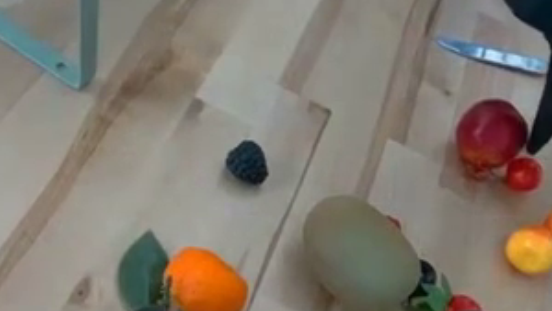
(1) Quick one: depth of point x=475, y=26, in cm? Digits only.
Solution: 54.1
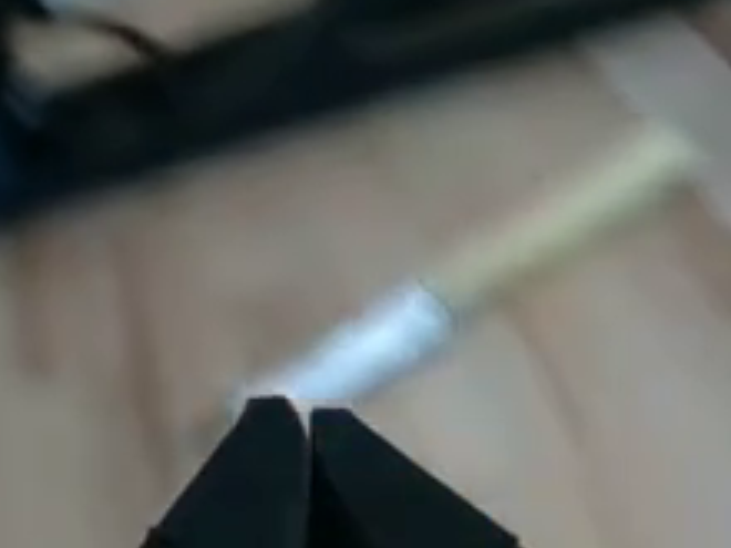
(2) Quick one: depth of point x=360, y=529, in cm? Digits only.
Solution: 7.9
